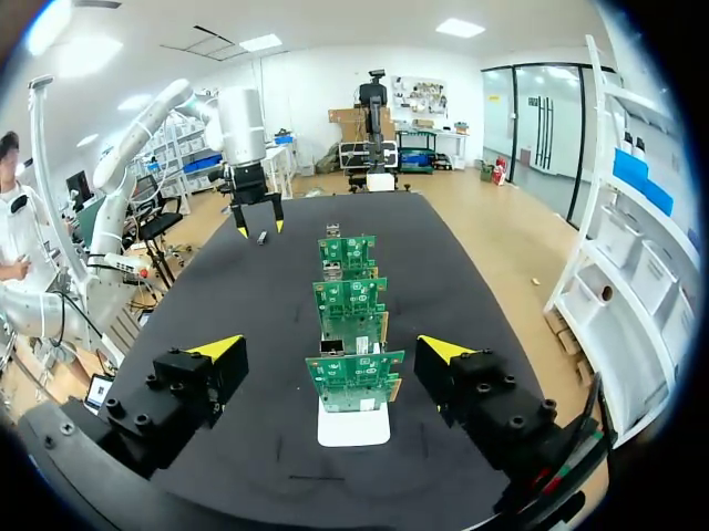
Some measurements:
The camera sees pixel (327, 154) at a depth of 144.9 in.
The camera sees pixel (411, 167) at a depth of 138.6 in.
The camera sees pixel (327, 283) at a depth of 7.9 in.
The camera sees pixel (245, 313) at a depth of 14.8 in.
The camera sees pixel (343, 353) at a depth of 5.5 in.
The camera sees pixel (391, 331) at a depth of 12.8 in.
